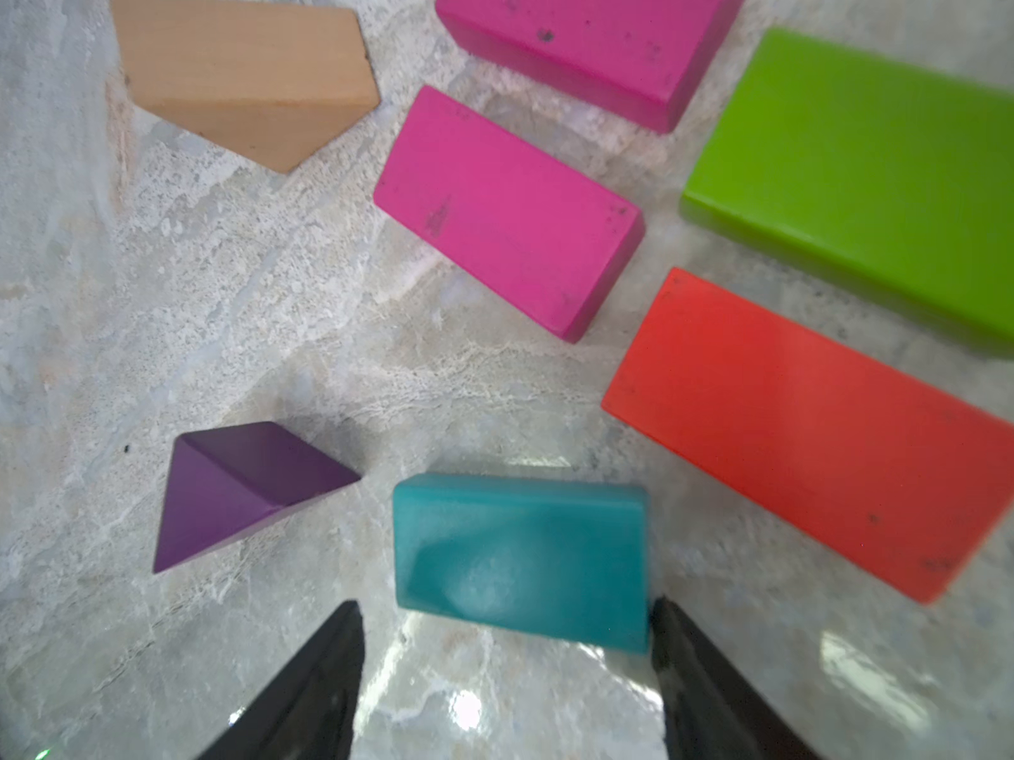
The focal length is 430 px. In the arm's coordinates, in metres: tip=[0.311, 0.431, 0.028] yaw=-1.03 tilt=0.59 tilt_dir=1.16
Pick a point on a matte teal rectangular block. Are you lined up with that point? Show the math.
Matte teal rectangular block: at (525, 555)
Where the gripper would land: (516, 623)
Gap right in the image: about 0.002 m
Gap up in the image: about 0.015 m
Image right, in the arm's axes = (cos(yaw), sin(yaw)) = (cos(-1.03), sin(-1.03)) = (0.515, -0.857)
Image up, in the arm's axes = (-sin(yaw), cos(yaw)) = (0.857, 0.515)
Move = gap right * image right + gap up * image up = 0.002 * (0.515, -0.857) + 0.015 * (0.857, 0.515) = (0.014, 0.006) m
Target = tip + move = (0.311, 0.431) + (0.014, 0.006) = (0.325, 0.437) m
Distance to move = sqrt(0.014^2 + 0.006^2) = 0.015 m
Lined up (within 0.02 m)? 0.015 < 0.02, so yes
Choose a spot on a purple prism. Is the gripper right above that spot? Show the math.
Purple prism: at (246, 473)
Where the gripper would land: (516, 623)
Gap right in the image: about -0.071 m
Gap up in the image: about 0.027 m
Image right, in the arm's axes = (cos(yaw), sin(yaw)) = (cos(-1.03), sin(-1.03)) = (0.515, -0.857)
Image up, in the arm's axes = (-sin(yaw), cos(yaw)) = (0.857, 0.515)
Move = gap right * image right + gap up * image up = -0.071 * (0.515, -0.857) + 0.027 * (0.857, 0.515) = (-0.013, 0.075) m
Target = tip + move = (0.311, 0.431) + (-0.013, 0.075) = (0.298, 0.506) m
Distance to move = sqrt((-0.013)^2 + 0.075^2) = 0.076 m
Lined up (within 0.02 m)? 0.076 >= 0.02, so no
